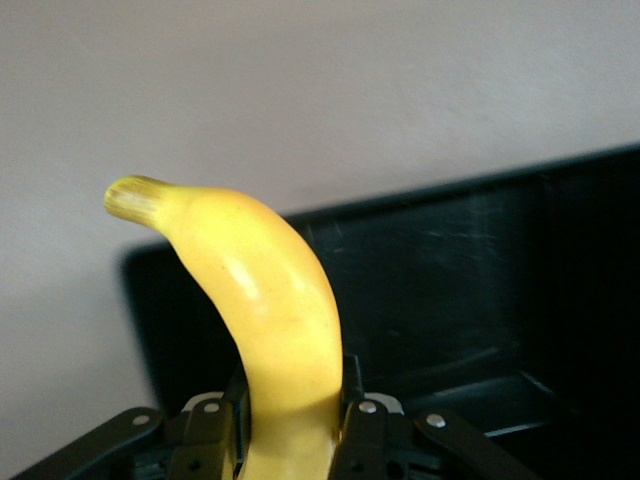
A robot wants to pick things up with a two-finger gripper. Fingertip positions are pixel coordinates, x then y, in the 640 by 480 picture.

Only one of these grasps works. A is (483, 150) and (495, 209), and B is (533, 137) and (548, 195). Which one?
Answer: A

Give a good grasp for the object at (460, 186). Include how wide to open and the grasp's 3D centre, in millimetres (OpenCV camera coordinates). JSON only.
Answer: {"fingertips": [[444, 213], [445, 164]], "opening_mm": 38, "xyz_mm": [97, -44, 308]}

